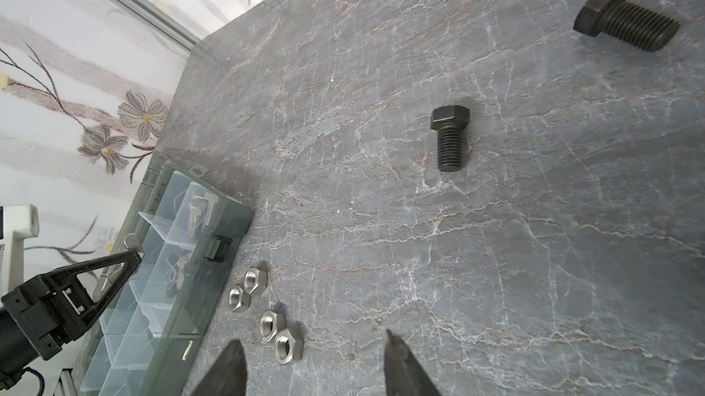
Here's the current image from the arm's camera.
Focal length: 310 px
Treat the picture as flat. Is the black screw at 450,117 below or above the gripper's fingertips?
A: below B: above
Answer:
B
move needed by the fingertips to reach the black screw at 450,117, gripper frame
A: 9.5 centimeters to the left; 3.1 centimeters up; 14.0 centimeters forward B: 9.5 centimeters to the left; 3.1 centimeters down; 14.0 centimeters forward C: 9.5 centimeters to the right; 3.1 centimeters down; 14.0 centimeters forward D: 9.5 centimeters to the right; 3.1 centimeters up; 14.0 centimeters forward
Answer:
D
